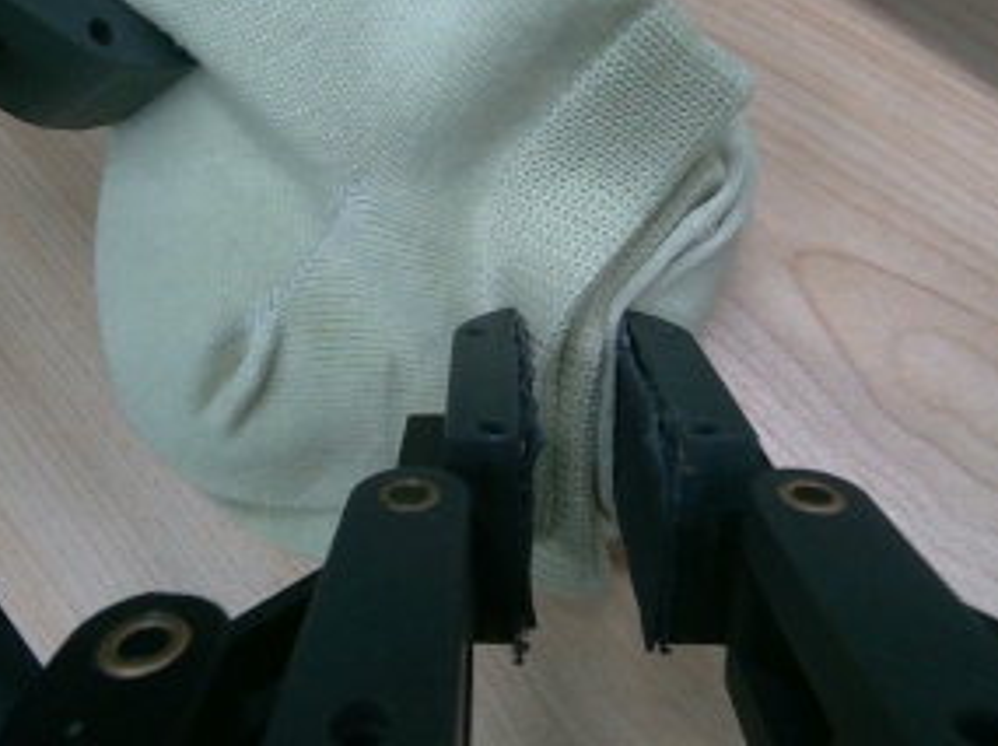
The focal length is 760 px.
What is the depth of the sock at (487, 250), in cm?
9.0
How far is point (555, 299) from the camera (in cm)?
8.6
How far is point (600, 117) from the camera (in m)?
0.082
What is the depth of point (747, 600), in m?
0.066
